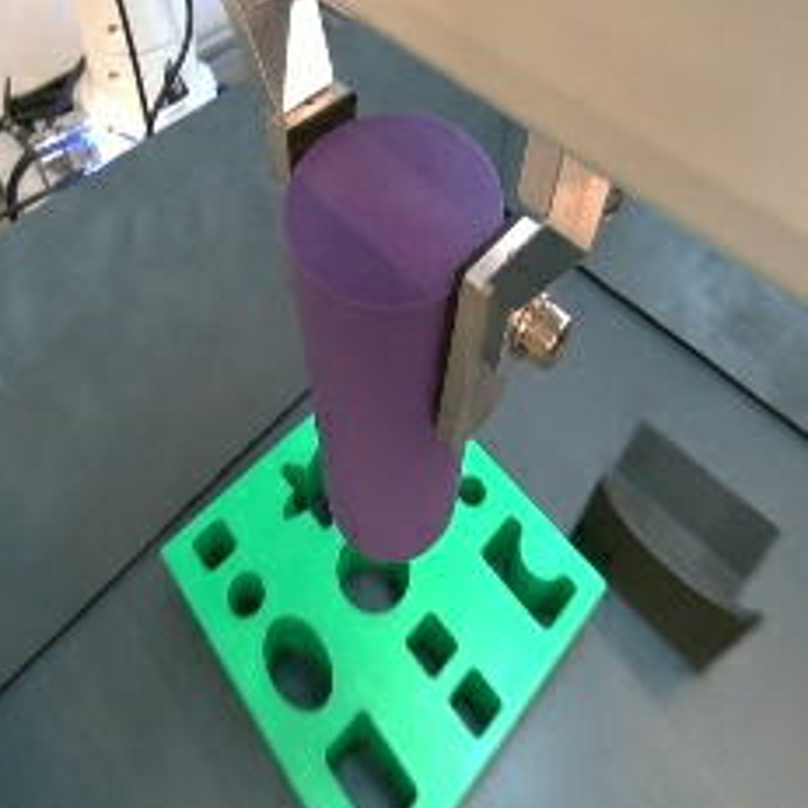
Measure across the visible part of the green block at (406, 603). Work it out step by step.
Actual size ≈ 23.0 cm
Endpoints: (263, 731), (527, 497)
Size in pixels = √((527 - 263)² + (731 - 497)²) = 353 px
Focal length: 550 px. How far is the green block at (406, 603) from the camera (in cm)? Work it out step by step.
Depth = focal length · actual size / size in pixels = 550 · 23.0 / 353 = 35.8 cm
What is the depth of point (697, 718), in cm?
39.4
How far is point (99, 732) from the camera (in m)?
0.39
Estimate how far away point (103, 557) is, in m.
0.43
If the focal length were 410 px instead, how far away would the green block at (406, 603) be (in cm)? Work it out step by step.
Depth = focal length · actual size / size in pixels = 410 · 23.0 / 353 = 26.7 cm
